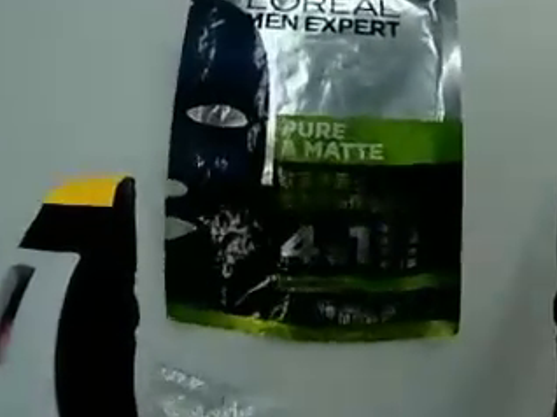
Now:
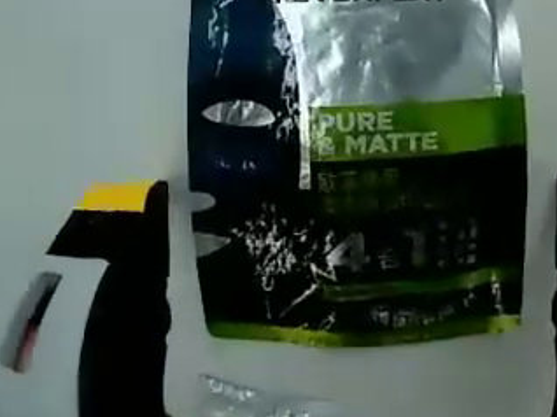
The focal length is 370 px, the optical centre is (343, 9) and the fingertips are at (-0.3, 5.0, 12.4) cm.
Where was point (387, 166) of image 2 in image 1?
[339, 171]
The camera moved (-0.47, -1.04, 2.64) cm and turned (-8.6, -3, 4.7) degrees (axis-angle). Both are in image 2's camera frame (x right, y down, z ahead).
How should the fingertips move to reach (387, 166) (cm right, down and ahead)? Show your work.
Match in image 1: (339, 171)
Lens distortion: large, but it mostly cancels out here
Corrected for the turn = (339, 171) rotated by (8.6, 3, -4.7) degrees = (369, 108)
Parallax in y = 108 - 166 = -58 px
Pixels from centre = 108 - 9 = 99 px
Depth = (focal length × move down - pixels from centre × move ahead) / parallax = (370 × (-1.04) - 99 × 2.64) / (-58) = (-384.8 - 261.36) / (-58) = -646.16 / (-58) = 11.1 cm
Right of the camera ≈ 1.4 cm
Down from the camera ≈ 5.1 cm
Offset = (right, down, depth) - fingertips = (1.4, 5.1, 11.1) - (-0.3, 5.0, 12.4) = (1.7, 0.1, -1.3) cm
Between the fingers? yes
